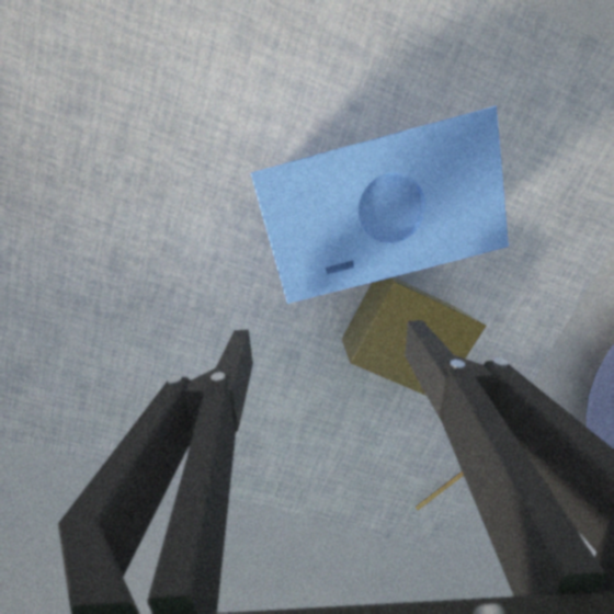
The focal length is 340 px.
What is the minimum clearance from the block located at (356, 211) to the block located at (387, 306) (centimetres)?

1.0

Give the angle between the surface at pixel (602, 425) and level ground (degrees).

20

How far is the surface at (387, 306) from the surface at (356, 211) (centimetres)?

6.7

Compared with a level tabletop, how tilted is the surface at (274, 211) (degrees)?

0

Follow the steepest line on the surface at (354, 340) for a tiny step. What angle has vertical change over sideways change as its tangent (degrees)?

90

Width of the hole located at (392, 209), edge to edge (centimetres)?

3.4

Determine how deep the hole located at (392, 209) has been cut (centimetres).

0.5

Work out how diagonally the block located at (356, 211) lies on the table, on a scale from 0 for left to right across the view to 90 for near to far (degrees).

14

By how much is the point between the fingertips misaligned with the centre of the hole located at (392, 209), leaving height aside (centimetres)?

6.9

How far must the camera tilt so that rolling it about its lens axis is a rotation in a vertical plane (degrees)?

74

